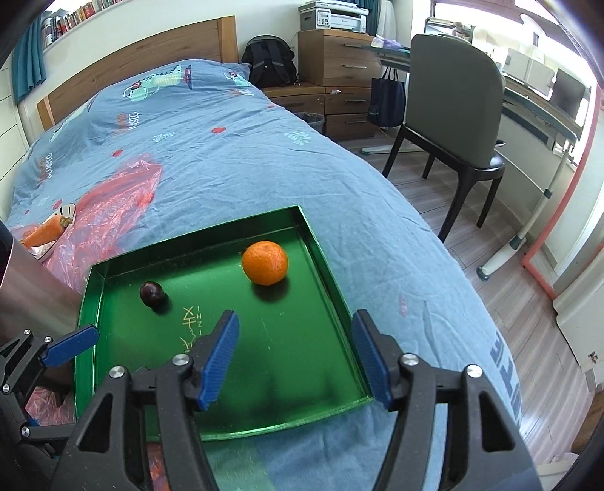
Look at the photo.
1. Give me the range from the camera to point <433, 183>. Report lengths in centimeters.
122.4cm
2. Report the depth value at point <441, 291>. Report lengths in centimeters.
21.4cm
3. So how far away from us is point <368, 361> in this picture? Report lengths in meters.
0.089m
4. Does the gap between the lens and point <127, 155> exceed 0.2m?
yes
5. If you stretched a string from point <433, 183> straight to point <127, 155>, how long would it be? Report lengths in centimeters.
154.3cm
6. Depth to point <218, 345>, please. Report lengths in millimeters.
90mm
